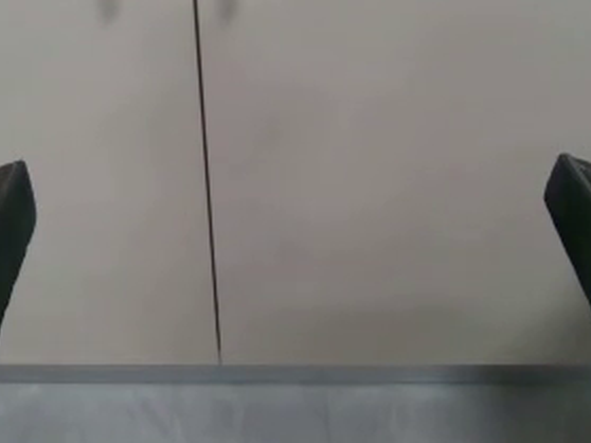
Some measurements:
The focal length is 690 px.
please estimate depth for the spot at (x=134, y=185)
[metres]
0.551
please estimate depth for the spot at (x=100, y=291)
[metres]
0.635
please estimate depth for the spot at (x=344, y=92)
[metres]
0.507
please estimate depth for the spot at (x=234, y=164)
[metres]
0.544
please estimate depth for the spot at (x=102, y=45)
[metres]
0.463
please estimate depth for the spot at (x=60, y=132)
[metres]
0.508
